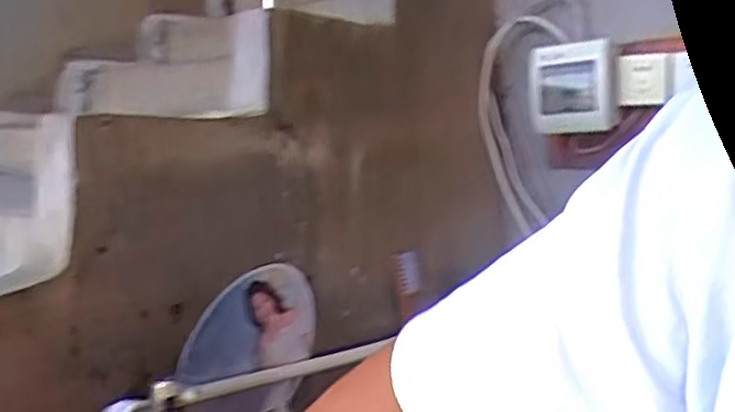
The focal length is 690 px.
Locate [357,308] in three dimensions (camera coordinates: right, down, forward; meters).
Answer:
(-0.016, 0.159, 1.070)

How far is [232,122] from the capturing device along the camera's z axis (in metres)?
0.849

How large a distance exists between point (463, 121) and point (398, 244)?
308 millimetres

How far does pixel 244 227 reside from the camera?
0.874 metres

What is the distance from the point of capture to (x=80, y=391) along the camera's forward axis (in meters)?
0.701

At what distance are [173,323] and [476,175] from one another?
0.735 meters

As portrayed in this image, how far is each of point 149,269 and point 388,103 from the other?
54.8 centimetres

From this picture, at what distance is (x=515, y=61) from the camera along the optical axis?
1.426 meters

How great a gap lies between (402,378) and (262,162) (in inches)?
22.84

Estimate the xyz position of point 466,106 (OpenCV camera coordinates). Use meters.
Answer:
(0.192, -0.192, 1.338)

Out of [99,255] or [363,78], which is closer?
[99,255]

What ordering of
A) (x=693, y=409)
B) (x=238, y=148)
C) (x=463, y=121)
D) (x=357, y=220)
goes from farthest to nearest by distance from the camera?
(x=463, y=121) → (x=357, y=220) → (x=238, y=148) → (x=693, y=409)

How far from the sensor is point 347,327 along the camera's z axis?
1.049 metres

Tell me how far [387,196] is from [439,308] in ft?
2.629

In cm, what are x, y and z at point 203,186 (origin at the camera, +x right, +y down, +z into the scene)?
(-19.0, -2.2, 80.3)

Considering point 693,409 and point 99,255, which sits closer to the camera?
point 693,409

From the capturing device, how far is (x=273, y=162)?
2.979 feet

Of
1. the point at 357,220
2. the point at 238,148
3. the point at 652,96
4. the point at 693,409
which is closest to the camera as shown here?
the point at 693,409

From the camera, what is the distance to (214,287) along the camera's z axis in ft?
2.740

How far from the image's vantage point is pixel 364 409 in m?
0.339

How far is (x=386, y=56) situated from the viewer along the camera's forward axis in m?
1.164

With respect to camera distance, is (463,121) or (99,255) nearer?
(99,255)

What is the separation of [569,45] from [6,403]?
104.1 cm
